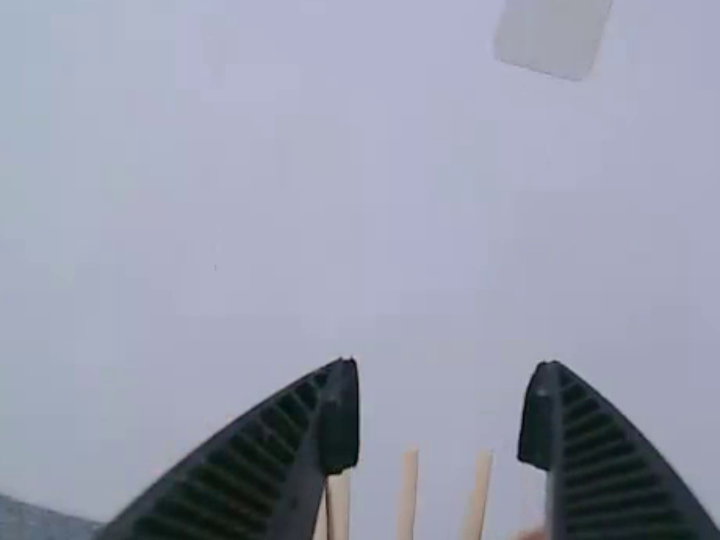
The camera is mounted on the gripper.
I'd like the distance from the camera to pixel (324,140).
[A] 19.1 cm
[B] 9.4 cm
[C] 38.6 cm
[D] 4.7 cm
[C] 38.6 cm
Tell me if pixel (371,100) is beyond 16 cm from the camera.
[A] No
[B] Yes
[B] Yes
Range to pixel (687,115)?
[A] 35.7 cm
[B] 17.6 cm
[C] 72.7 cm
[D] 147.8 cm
[A] 35.7 cm
